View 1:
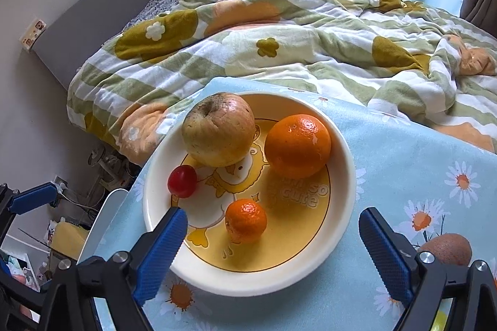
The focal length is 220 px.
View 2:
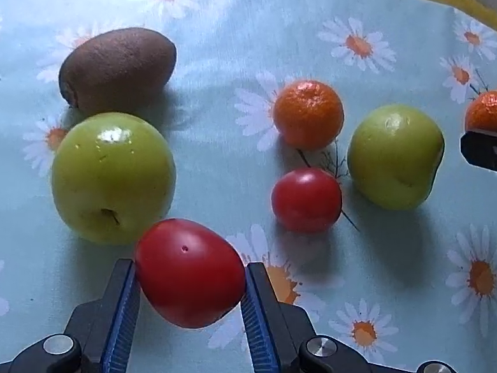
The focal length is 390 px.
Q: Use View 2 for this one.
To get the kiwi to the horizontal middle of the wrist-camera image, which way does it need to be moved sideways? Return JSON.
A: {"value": "right"}
